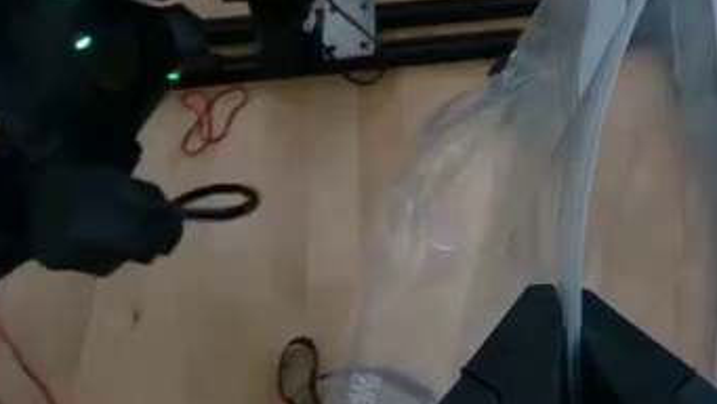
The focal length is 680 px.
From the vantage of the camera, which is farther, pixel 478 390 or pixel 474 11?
pixel 474 11

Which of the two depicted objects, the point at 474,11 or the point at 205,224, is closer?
the point at 205,224

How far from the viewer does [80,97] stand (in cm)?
35.6

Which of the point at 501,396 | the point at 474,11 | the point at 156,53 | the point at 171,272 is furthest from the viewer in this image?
the point at 474,11

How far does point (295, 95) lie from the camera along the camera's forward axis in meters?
0.687

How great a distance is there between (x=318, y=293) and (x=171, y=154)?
0.208m

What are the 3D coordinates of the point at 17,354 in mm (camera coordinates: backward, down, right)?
(-583, 118, -258)

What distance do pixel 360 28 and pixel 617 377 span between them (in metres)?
0.647

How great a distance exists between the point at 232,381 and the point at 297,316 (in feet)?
0.220

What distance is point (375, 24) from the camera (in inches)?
27.27

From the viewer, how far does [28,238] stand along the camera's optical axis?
427mm

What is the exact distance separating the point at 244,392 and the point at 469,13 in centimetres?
42.0

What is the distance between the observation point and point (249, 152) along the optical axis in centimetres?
65.7

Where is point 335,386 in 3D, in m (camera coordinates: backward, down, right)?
(-0.513, 0.135, -0.015)

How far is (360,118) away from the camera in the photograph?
25.88 inches

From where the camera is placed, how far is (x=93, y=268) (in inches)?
16.38

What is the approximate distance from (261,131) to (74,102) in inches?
12.46

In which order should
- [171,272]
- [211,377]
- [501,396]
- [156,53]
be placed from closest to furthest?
1. [501,396]
2. [156,53]
3. [211,377]
4. [171,272]

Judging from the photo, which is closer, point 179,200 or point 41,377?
point 41,377

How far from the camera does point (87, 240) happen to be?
0.401 m

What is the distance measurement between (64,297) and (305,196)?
0.681 ft

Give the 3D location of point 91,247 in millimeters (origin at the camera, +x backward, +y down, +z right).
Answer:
(-403, 25, -141)

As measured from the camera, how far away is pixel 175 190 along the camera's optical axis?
2.123ft
